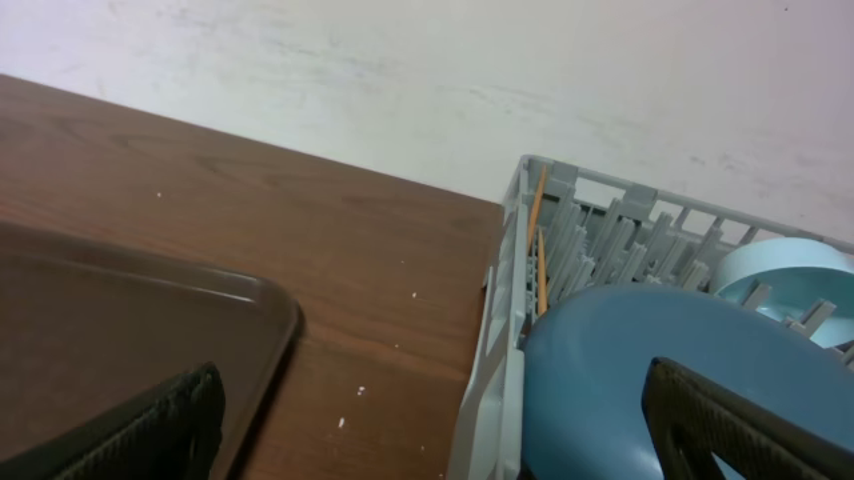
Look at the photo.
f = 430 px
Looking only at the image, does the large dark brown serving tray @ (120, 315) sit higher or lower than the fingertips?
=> higher
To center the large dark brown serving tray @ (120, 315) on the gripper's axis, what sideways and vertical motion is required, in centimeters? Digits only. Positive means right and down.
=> (-21.5, 10.4)
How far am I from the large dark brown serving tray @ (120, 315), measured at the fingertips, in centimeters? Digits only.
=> 29.9
